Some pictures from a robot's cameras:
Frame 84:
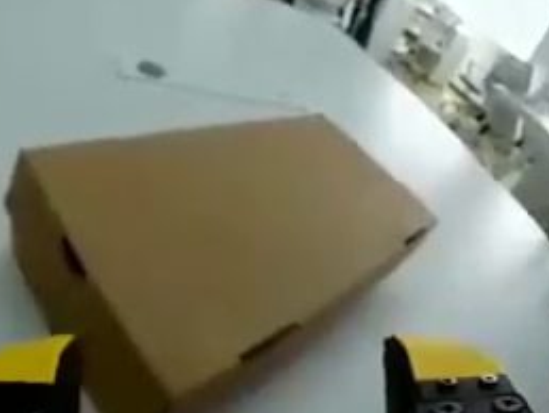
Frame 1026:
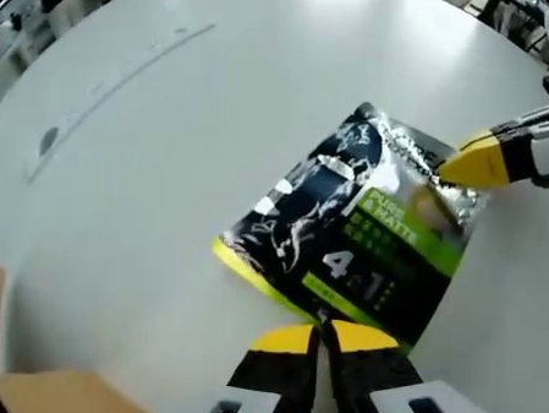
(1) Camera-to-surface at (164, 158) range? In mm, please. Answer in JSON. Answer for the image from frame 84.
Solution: {"value_mm": 272}
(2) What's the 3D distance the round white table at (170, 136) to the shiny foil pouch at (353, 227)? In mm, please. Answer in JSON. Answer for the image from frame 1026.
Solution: {"value_mm": 148}
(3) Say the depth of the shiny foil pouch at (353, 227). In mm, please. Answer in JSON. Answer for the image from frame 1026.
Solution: {"value_mm": 141}
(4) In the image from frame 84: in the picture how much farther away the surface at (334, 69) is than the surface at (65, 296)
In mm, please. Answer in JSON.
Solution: {"value_mm": 679}
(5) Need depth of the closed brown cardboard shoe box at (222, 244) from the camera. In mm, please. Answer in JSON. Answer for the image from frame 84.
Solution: {"value_mm": 241}
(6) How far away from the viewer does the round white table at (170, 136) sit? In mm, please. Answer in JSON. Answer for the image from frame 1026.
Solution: {"value_mm": 185}
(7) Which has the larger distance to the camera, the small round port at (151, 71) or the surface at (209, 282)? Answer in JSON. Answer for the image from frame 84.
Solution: {"value": "small round port at (151, 71)"}
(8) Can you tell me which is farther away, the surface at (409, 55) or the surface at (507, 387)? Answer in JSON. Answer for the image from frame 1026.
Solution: {"value": "surface at (409, 55)"}
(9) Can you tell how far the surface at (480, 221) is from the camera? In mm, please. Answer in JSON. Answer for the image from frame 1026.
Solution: {"value_mm": 137}
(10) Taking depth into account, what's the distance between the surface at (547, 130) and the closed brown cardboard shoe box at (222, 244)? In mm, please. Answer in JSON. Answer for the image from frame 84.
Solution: {"value_mm": 2381}
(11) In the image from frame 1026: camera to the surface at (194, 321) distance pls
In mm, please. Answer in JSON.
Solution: {"value_mm": 129}
